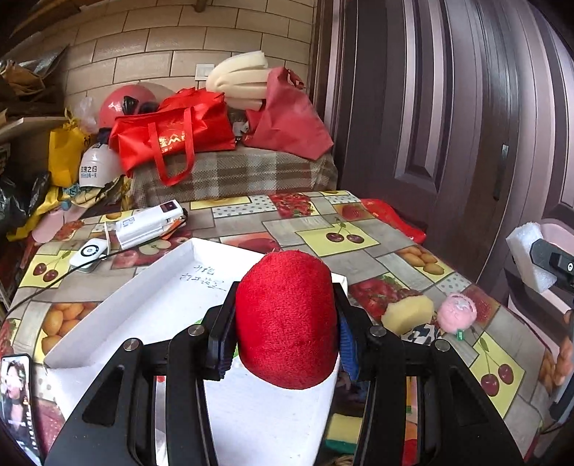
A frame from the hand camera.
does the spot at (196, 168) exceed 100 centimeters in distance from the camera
no

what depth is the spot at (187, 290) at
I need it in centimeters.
28.3 centimeters.

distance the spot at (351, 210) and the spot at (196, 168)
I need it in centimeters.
approx 47.8 centimeters

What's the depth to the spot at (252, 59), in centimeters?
Roughly 58.9 centimeters.

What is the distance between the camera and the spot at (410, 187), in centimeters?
It's roughly 75.4 centimeters from the lens.

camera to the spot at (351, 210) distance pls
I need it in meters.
Its depth is about 0.601 meters.

